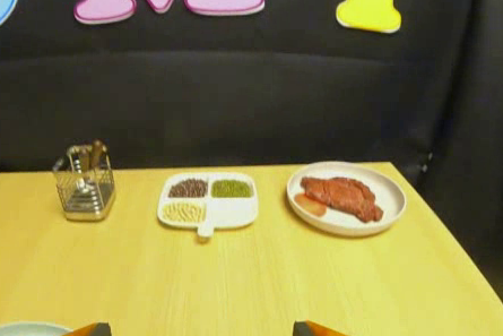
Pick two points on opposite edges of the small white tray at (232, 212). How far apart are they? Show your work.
Real size ≈ 16.1 cm
Edge pixels: (157, 205), (258, 205)
Apparent size = 258 − 157 = 101 px
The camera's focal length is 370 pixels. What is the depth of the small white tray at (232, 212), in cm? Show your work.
Distance = focal length × real size / apparent size = 370 × 16.1 / 101 = 59.0 cm
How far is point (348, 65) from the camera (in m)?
0.697
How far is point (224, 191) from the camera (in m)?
0.617
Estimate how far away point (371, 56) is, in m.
0.689
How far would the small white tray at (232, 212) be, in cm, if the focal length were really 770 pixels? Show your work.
Distance = focal length × real size / apparent size = 770 × 16.1 / 101 = 122.7 cm
